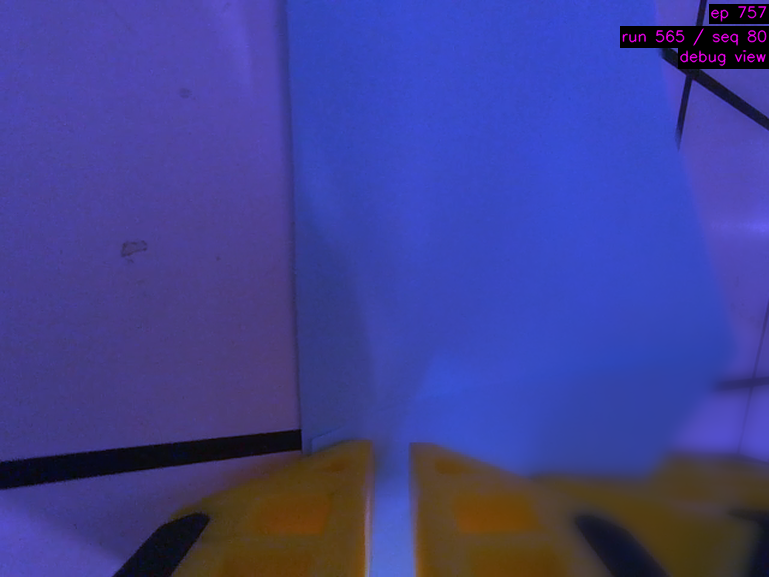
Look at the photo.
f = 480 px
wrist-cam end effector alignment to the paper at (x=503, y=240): 26 mm right, 35 mm up
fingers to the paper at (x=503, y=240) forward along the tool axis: 32 mm
